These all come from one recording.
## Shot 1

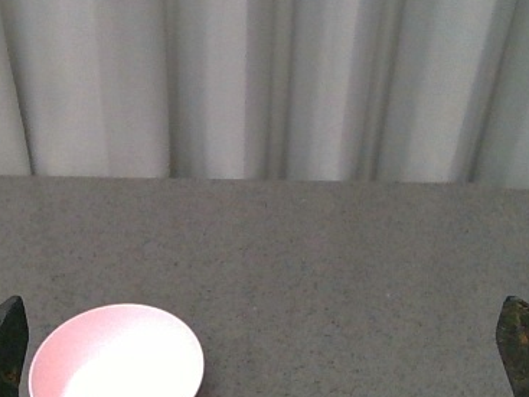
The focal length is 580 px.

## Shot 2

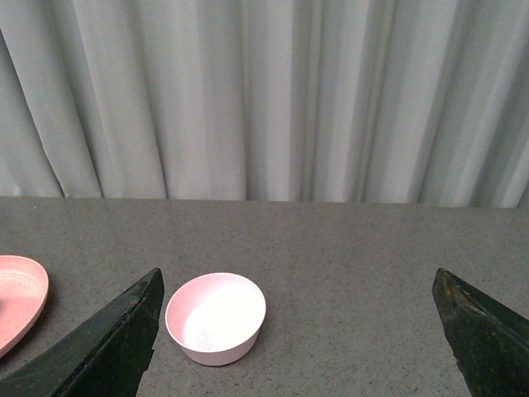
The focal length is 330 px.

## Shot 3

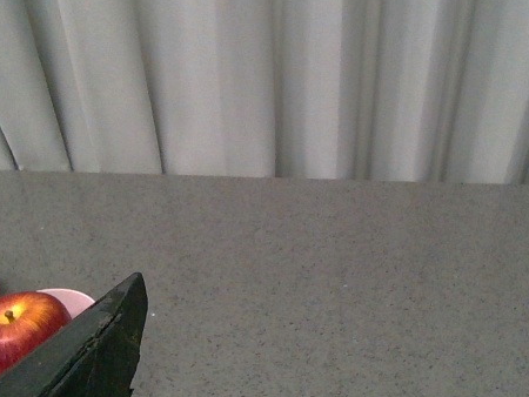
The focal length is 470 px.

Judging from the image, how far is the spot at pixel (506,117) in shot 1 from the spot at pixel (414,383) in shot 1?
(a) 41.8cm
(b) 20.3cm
a
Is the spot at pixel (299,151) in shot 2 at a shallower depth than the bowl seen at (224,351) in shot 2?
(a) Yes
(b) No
b
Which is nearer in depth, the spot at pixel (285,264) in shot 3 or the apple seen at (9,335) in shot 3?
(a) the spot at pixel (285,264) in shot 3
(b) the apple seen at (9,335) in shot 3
b
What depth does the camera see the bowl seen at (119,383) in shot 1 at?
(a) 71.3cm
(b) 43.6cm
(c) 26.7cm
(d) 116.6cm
b
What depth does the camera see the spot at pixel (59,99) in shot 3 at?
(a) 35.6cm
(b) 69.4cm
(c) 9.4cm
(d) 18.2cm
b
